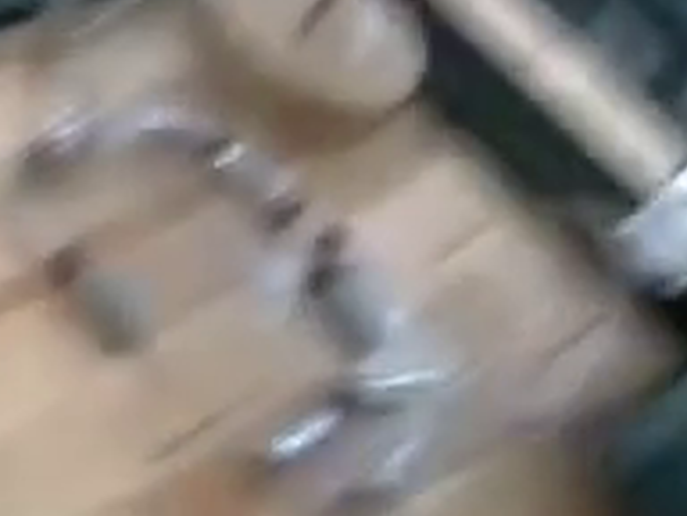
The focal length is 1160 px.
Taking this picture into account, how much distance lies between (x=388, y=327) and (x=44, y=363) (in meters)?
0.20

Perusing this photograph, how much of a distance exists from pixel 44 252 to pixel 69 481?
119 millimetres

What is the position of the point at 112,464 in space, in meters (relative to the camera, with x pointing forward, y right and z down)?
(0.467, -0.093, 0.084)

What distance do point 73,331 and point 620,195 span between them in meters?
0.41

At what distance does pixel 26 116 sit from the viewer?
56.9cm

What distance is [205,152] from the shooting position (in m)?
0.62

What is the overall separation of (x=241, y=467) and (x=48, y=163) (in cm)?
17.7

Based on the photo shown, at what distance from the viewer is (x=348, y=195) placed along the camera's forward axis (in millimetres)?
664

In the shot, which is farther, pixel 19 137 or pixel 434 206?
pixel 434 206

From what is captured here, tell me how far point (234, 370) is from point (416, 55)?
271 mm

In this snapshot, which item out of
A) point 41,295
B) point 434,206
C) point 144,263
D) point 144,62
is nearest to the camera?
point 41,295

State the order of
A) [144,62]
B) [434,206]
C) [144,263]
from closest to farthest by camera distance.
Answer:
[144,263]
[144,62]
[434,206]

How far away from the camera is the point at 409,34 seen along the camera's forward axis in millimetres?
739

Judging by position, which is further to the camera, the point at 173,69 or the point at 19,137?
the point at 173,69

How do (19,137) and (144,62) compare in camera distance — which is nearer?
(19,137)

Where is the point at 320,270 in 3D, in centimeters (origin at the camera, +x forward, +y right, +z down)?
(60.9, -1.4, 0.7)

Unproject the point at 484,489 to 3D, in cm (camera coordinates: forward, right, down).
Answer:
(57.7, 6.5, 11.1)

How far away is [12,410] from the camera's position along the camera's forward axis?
45.7 centimetres

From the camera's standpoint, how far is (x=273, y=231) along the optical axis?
0.61 m

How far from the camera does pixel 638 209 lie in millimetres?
778

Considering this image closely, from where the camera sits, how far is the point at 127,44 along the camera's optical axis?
64.6cm

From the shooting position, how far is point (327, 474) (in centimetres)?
52.7

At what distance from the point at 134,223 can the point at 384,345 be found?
140 millimetres
